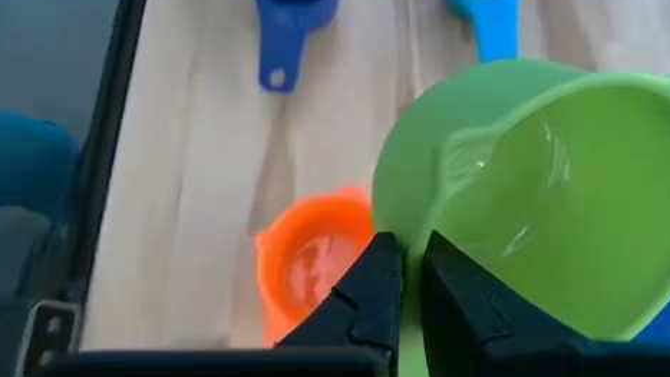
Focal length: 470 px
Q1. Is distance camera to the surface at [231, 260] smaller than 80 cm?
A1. Yep.

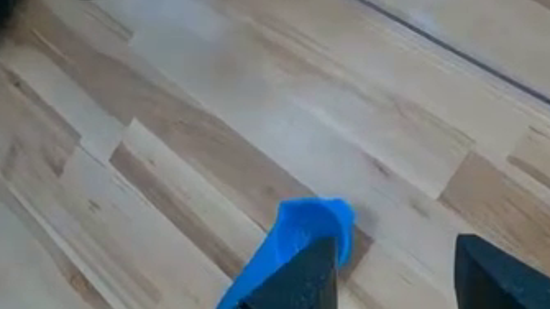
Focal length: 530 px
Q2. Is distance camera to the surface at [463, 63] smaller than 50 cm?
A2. Yep.

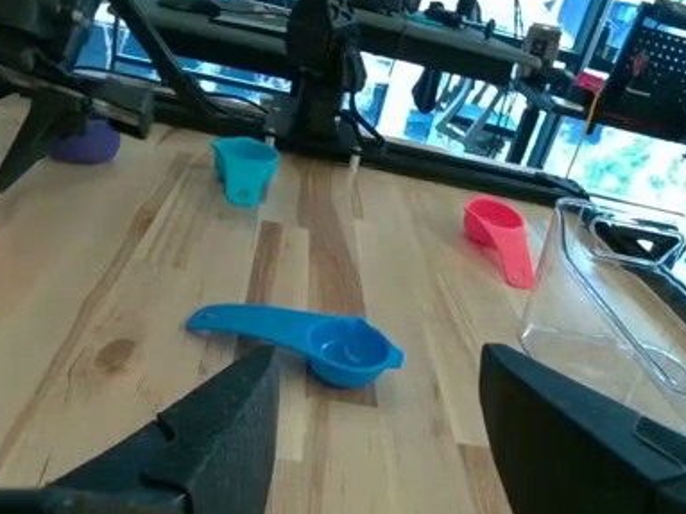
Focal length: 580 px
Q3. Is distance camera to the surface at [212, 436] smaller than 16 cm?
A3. Yep.

